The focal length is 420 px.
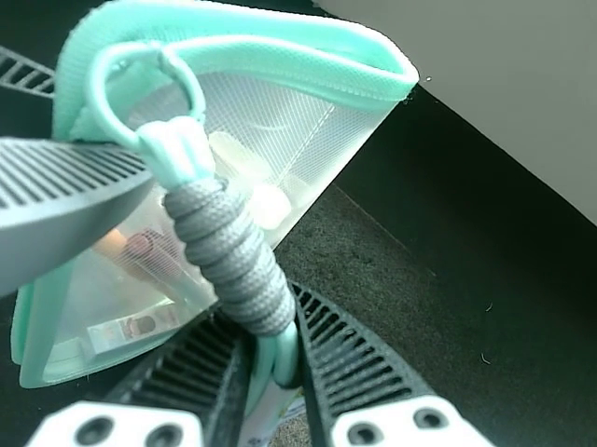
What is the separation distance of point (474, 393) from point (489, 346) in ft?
0.13

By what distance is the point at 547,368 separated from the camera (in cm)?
33.1

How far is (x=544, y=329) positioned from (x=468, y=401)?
9.8cm

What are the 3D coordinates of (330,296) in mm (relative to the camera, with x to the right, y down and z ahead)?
(28, 60, 322)

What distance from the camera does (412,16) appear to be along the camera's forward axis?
15.35 inches

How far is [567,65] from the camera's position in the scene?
1.066ft

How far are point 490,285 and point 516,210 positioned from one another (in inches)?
3.58

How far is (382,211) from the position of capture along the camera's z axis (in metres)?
0.37

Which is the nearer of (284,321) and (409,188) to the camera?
(284,321)

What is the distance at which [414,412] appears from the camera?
7.5 cm

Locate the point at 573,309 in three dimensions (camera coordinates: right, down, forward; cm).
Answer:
(23.8, 7.9, 36.3)

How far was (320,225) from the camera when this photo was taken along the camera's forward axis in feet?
1.15

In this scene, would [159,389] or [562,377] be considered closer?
[159,389]

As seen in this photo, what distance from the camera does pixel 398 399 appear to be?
3.25 inches

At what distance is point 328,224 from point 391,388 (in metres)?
0.27

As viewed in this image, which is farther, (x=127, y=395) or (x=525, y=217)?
(x=525, y=217)

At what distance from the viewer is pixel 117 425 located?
0.07 m
